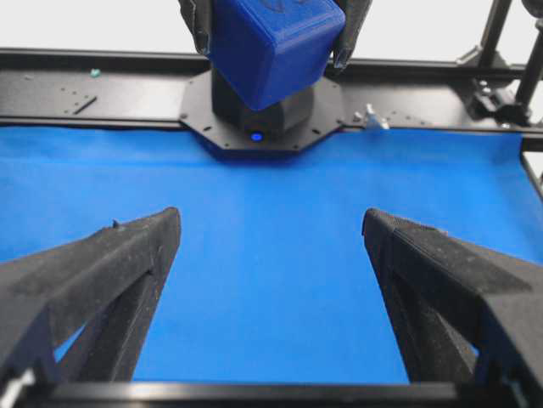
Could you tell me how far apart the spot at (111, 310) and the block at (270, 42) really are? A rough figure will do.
around 10 inches
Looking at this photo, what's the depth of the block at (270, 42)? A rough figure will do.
around 14 inches
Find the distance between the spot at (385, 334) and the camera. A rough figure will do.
around 18 inches
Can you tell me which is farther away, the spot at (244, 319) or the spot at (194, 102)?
the spot at (194, 102)
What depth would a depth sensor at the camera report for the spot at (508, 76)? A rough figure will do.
around 30 inches
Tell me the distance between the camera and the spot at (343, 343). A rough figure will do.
around 18 inches
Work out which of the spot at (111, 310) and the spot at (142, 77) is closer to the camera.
the spot at (111, 310)
